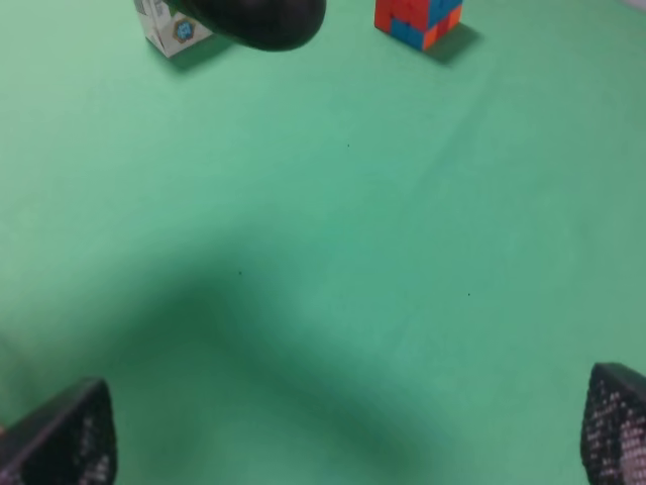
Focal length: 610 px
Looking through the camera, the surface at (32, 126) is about 0.479 m away.
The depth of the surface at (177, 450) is 0.334 m.
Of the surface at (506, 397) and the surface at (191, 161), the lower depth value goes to the surface at (506, 397).
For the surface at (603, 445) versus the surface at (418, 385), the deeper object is the surface at (418, 385).
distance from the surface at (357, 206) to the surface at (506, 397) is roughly 0.161 m
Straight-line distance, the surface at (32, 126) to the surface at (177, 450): 0.290 m.
